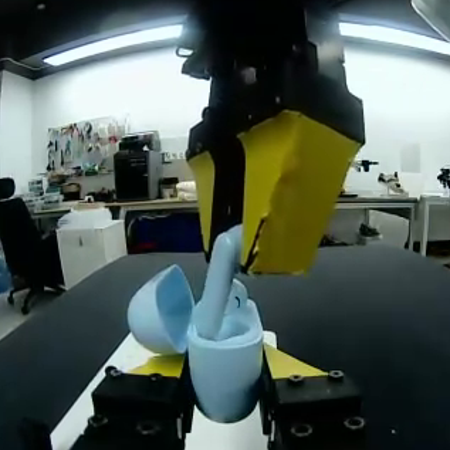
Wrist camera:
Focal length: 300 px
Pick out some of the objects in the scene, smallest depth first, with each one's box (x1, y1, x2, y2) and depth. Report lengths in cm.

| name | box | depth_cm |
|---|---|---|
| white cabinet | [57, 220, 126, 288] | 206.7 |
| black coffee machine | [114, 132, 162, 202] | 261.6 |

